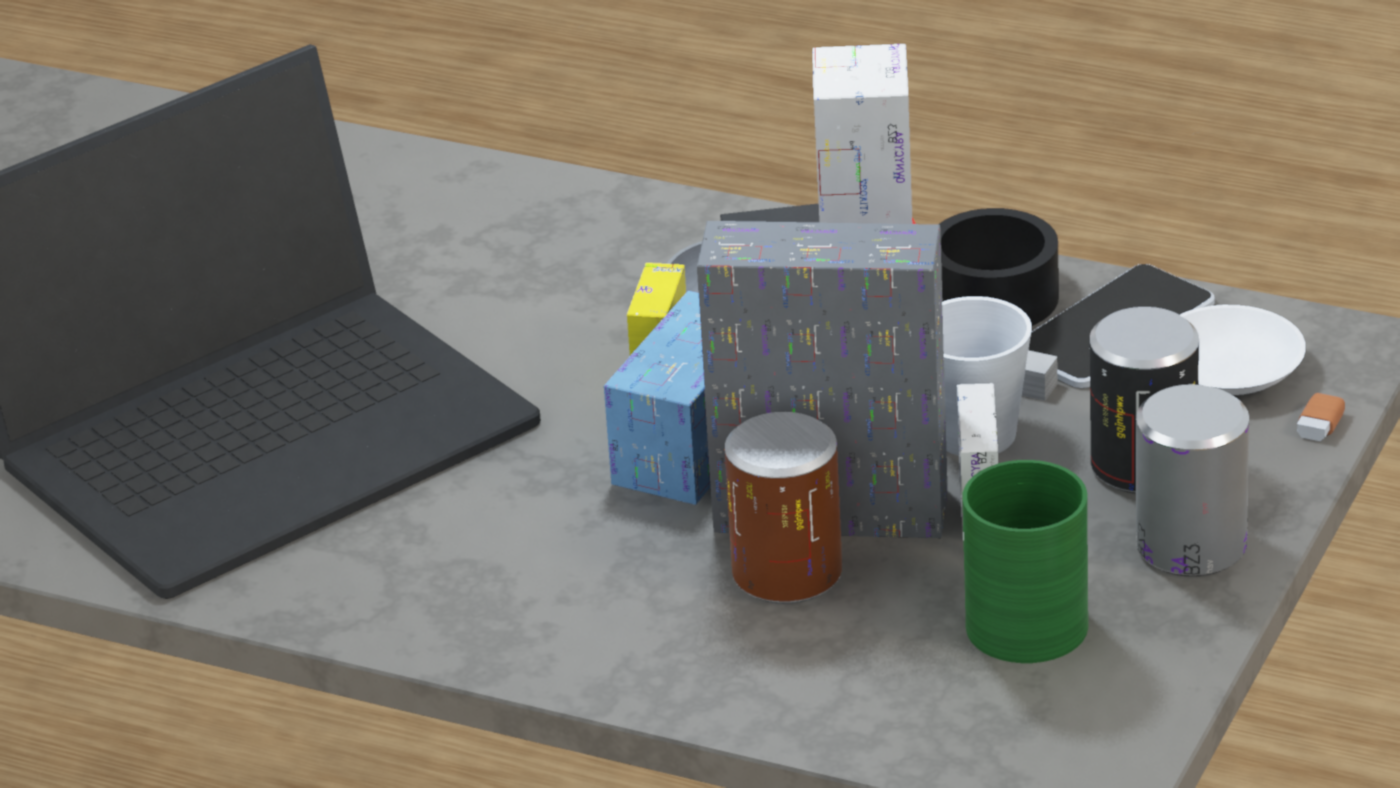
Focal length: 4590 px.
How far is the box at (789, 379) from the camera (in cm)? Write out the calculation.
Physical size ≈ 16.0 cm
Opposite edges: (704, 382), (943, 376)
Apparent size = √((943 - 704)² + (382 - 376)²) = 239 px
Depth = focal length · physical size / apparent size = 4590 · 16.0 / 239 = 307.3 cm
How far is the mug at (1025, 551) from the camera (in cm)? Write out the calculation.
Physical size ≈ 13.2 cm
Opposite edges: (1025, 460), (1025, 662)
Apparent size = 662 - 460 = 202 px
Depth = focal length · physical size / apparent size = 4590 · 13.2 / 202 = 299.9 cm
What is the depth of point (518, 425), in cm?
323.9
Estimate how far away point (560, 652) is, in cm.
303.1
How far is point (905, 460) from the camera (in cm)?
308.2
